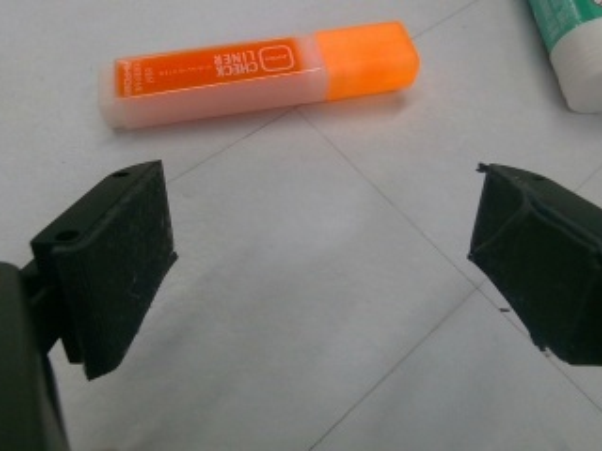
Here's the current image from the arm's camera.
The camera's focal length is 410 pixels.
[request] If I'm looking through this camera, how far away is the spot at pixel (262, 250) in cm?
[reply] 13.2 centimeters.
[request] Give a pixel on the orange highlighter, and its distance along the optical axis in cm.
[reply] (258, 70), 14.3 centimeters
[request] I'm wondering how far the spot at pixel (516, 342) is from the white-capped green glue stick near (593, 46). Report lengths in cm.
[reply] 11.6 centimeters.
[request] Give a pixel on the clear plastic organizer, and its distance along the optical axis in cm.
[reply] Not in this picture.
